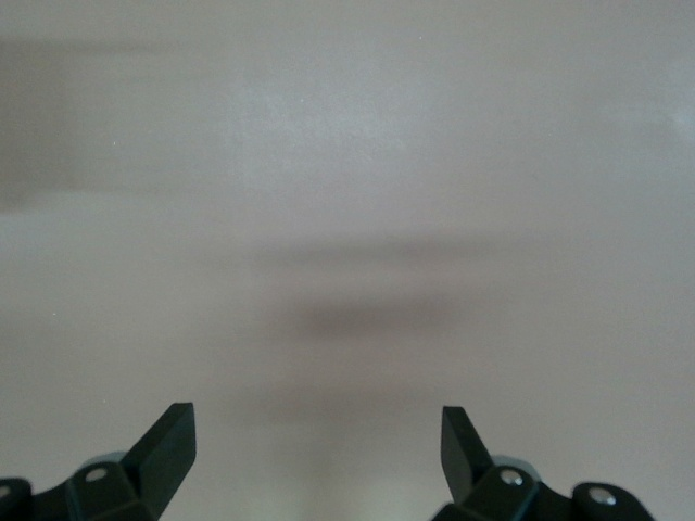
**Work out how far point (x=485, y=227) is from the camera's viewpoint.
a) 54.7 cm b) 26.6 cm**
a

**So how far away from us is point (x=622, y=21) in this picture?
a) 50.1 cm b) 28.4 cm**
a

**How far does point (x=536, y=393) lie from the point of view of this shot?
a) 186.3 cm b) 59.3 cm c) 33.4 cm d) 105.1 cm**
b

